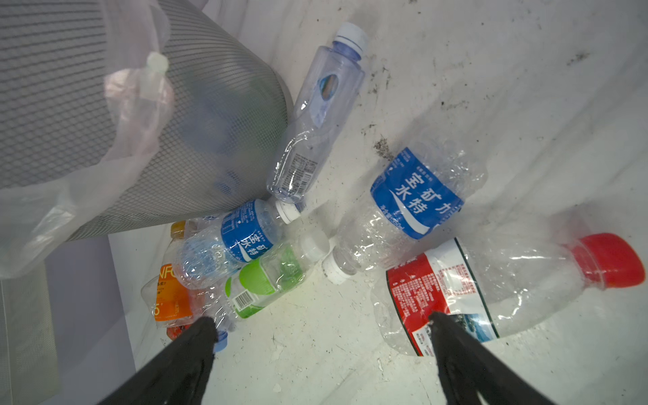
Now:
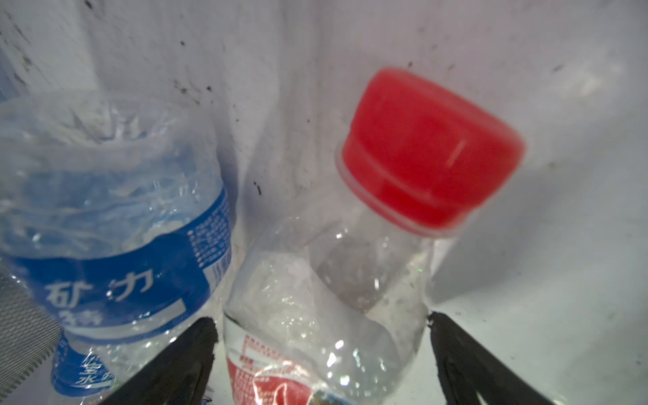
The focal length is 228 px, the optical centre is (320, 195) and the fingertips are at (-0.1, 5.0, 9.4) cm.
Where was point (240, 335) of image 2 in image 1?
[457, 260]
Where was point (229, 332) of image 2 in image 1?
[449, 252]
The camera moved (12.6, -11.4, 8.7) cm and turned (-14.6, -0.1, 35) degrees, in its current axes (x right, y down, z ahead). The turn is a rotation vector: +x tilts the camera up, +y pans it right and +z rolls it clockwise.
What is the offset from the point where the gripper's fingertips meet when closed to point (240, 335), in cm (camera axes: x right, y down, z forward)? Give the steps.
Match in image 1: (457, 260)
Lens distortion: small
With the camera's turn undone = (457, 260) rotated by (14.6, 0.1, -35) degrees = (454, 114)
Shift in y = 114 - 335 = -221 px
Pixels from centre = 114 - 195 = -81 px
Depth = (focal length * move down - pixels from centre * move ahead) / shift = (228 * (-11.4) - (-81) * 8.7) / (-221) = (-2599.2 - (-704.7)) / (-221) = -1894.5 / (-221) = 8.6 cm
Right of the camera ≈ -3.0 cm
Down from the camera ≈ 5.0 cm
From the fingertips = (right, down, depth) - fingertips = (-3.0, 5.0, 8.6) - (-0.1, 5.0, 9.4) = (-2.9, 0.0, -0.8) cm
Between the fingers? maybe
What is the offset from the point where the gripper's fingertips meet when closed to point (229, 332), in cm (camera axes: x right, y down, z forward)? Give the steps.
Match in image 1: (449, 252)
Lens distortion: small
With the camera's turn undone = (449, 252) rotated by (14.6, 0.1, -35) degrees = (443, 111)
Shift in y = 111 - 332 = -221 px
Pixels from centre = 111 - 195 = -84 px
Depth = (focal length * move down - pixels from centre * move ahead) / shift = (228 * (-11.4) - (-84) * 8.7) / (-221) = (-2599.2 - (-730.8)) / (-221) = -1868.4 / (-221) = 8.5 cm
Right of the camera ≈ -3.4 cm
Down from the camera ≈ 4.8 cm
From the fingertips = (right, down, depth) - fingertips = (-3.4, 4.8, 8.5) - (-0.1, 5.0, 9.4) = (-3.3, -0.2, -0.9) cm
Between the fingers? maybe
